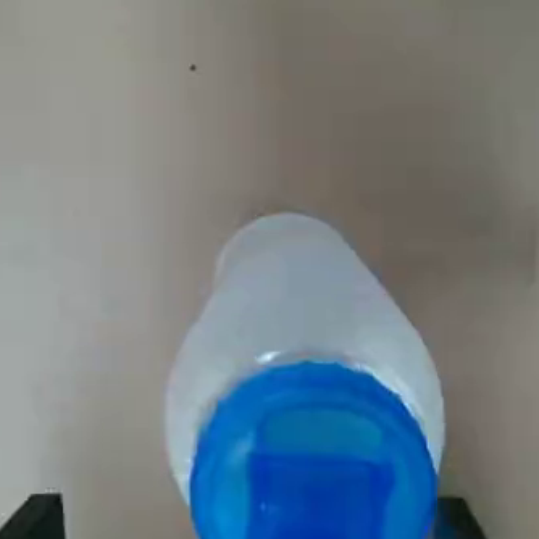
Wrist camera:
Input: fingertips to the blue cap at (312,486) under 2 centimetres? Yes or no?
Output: No.
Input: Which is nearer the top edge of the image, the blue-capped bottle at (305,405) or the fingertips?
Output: The blue-capped bottle at (305,405).
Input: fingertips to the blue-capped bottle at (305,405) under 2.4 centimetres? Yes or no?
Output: No.
